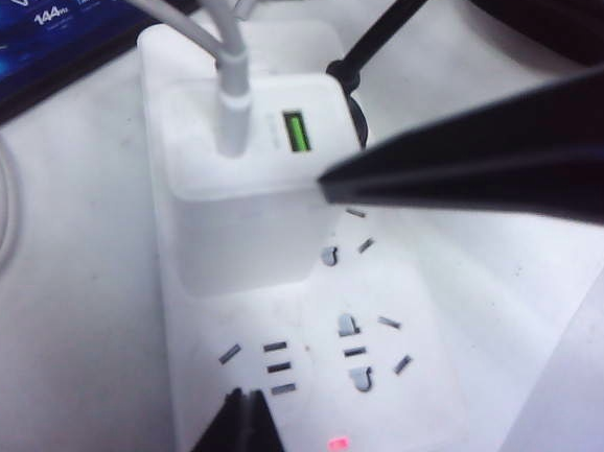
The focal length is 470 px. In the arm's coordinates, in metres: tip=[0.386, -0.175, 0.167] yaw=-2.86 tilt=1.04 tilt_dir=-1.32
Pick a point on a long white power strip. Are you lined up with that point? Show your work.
Long white power strip: pixel (342, 350)
Spot straight below the gripper: (250, 431)
Gap right in the picture ≈ 0.028 m
Gap up in the picture ≈ 0.022 m
Picture right, in the arm's axes = (cos(yaw), sin(yaw)) = (cos(-2.86), sin(-2.86)) = (-0.961, -0.278)
Picture up, in the arm's axes = (-sin(yaw), cos(yaw)) = (0.278, -0.961)
Move = gap right × picture right + gap up × picture up = 0.028 × (-0.961, -0.278) + 0.022 × (0.278, -0.961) = (-0.021, -0.029) m
Target = tip + move = (0.386, -0.175) + (-0.021, -0.029) = (0.365, -0.204) m
Length of the move = √((-0.021)² + (-0.029)²) = 0.036 m
Lined up (within 0.02 m)? 0.036 ≥ 0.02, so no
